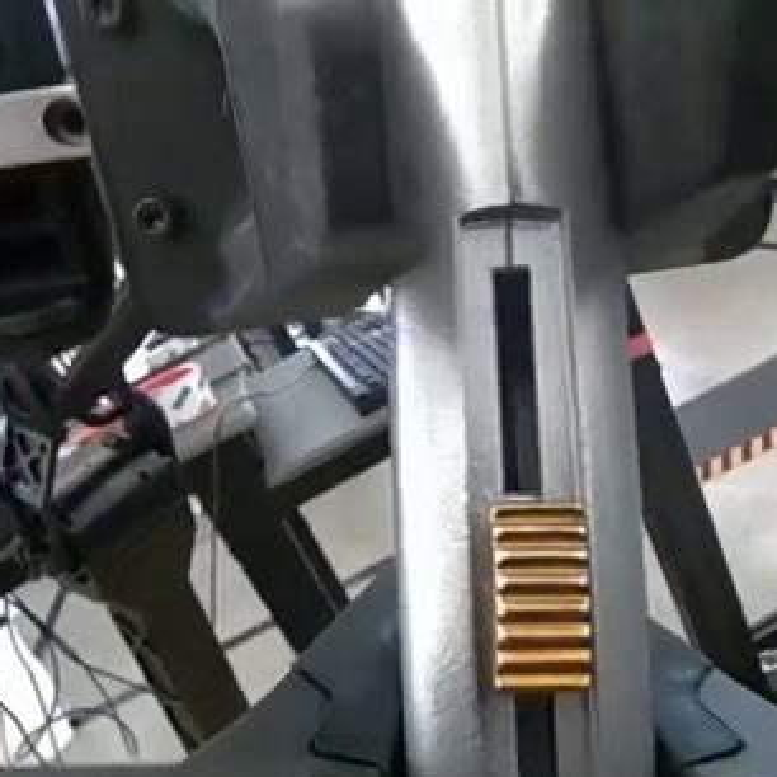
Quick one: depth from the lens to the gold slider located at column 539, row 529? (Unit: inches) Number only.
2.5
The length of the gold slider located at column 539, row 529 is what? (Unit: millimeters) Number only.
14
